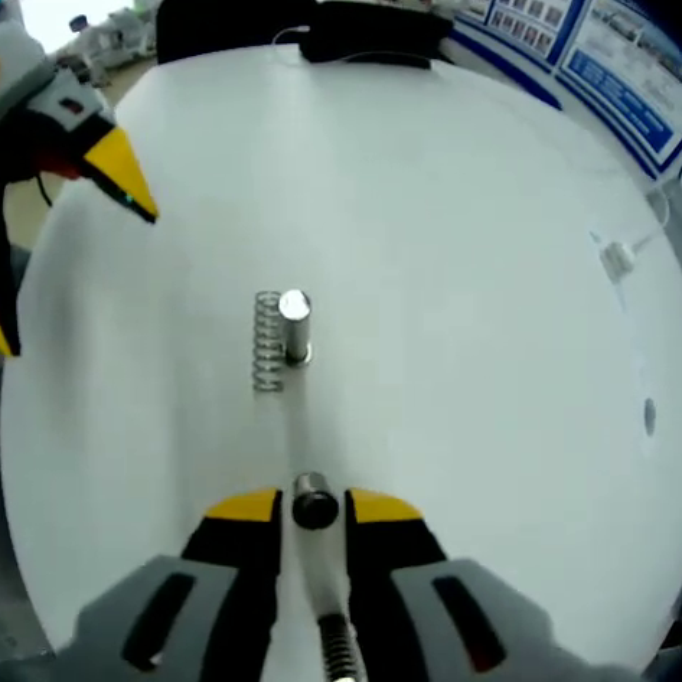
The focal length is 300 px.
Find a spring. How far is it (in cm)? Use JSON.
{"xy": [267, 319], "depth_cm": 16.5}
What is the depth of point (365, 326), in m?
0.17
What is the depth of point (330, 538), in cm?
13.3
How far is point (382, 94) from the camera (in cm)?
27.1
